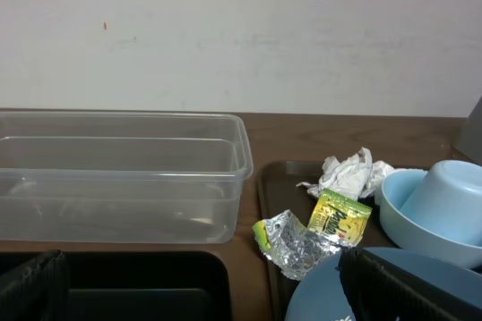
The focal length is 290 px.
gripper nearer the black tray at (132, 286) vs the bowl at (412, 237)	the black tray
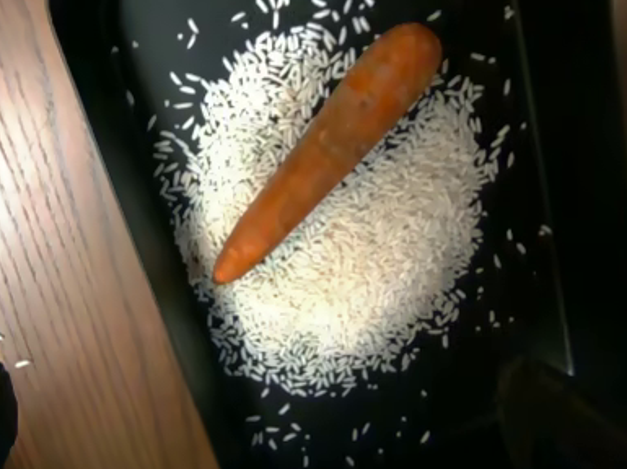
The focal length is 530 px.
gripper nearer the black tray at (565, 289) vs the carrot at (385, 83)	the carrot
